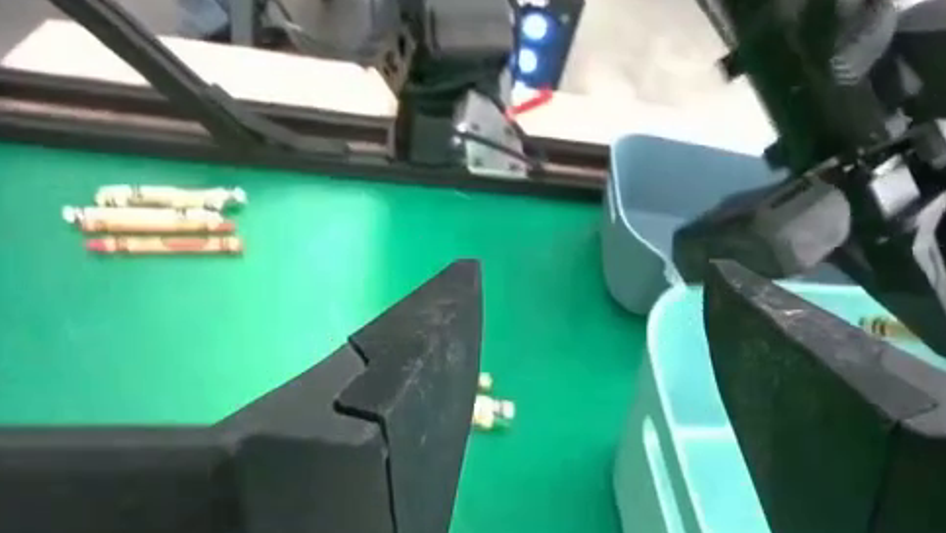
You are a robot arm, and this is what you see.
Q1. What's the forward offset of the orange-red crayon at (114, 243) from the fingertips along the tool axis in cm? Just the number.
A1. 27.6

Q2. From the jaws, how far left or right is the teal bin at (684, 494) in cm? Just the number. Use signs: + is right.
A2. 4.2

Q3. Check whether the orange-red crayon at (114, 243) lies right of the TCP. (yes/no)
A3. No

Q4. wrist view, how much up or down to line the jaws with the teal bin at (684, 494) in cm? Just the number. Positive means up.
A4. -14.3

Q5. Along the direction of approach, how far does the teal bin at (684, 494) lie ahead of the tips in cm? Just the number.
A5. 9.2

